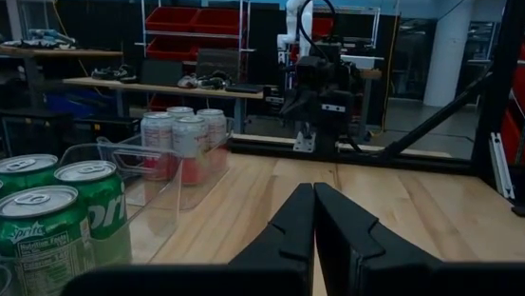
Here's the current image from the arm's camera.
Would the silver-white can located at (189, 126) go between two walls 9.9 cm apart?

yes

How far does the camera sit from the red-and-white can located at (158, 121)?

Maybe 56.0 cm.

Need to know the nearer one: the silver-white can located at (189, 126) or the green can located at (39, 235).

It looks like the green can is nearer.

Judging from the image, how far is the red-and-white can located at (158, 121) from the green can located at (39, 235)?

My estimate is 35.3 cm.

